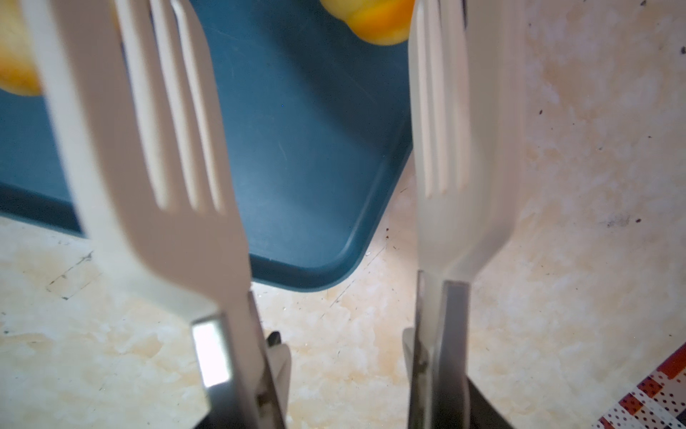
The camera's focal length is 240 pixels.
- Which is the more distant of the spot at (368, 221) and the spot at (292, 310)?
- the spot at (292, 310)
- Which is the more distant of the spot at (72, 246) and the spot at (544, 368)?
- the spot at (544, 368)
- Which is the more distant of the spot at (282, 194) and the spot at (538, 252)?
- the spot at (538, 252)
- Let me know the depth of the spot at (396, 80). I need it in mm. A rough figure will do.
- approximately 129 mm
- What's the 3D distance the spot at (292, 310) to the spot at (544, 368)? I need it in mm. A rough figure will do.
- approximately 254 mm
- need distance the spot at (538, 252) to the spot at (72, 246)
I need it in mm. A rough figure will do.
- approximately 311 mm
